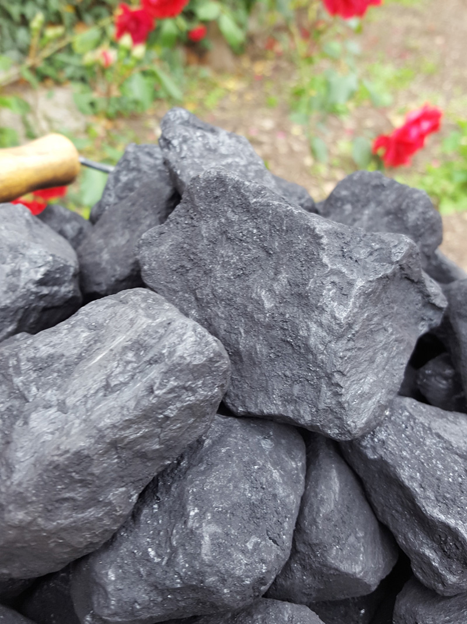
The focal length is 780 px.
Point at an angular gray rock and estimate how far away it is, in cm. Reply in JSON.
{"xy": [292, 301], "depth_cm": 35.4}
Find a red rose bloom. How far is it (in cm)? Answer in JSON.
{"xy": [408, 137], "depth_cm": 65.2}
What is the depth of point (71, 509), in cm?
32.7
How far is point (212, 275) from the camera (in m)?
0.366
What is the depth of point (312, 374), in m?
0.350
